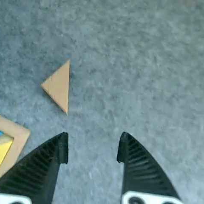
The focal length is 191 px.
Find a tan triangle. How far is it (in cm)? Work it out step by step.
Location: (58, 86)
Edge pixels: (40, 86), (69, 87)
Apparent size = sqrt((69 - 40)^2 + (87 - 86)^2) = 29 px
Actual size: about 2.4 cm
Distance = focal length * actual size / apparent size = 191 * 2.4 / 29 = 15.8 cm
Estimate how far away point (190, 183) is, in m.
0.182
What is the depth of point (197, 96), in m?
0.187
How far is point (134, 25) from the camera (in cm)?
18.5
